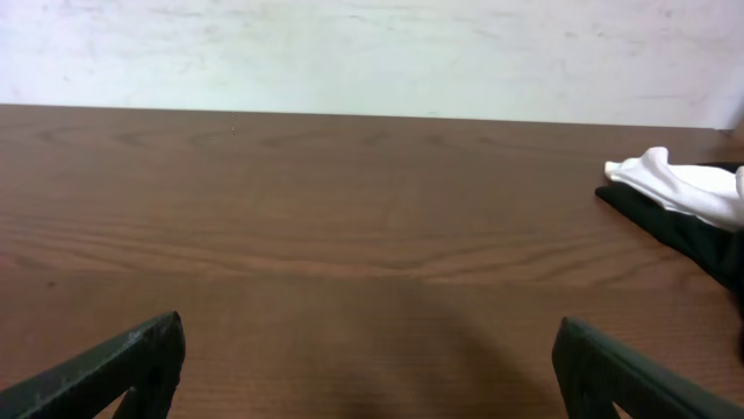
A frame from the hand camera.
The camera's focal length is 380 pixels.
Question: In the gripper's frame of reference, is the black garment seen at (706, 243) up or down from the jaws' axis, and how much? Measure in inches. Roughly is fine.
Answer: down by 4

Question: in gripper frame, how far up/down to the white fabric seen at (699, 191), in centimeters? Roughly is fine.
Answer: down by 7

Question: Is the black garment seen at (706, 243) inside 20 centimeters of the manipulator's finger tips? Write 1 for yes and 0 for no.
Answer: 0

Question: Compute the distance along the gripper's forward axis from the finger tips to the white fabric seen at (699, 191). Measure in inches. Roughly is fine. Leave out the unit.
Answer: 11

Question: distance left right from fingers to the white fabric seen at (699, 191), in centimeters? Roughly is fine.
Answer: right by 32

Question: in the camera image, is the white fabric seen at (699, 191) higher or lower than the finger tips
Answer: higher

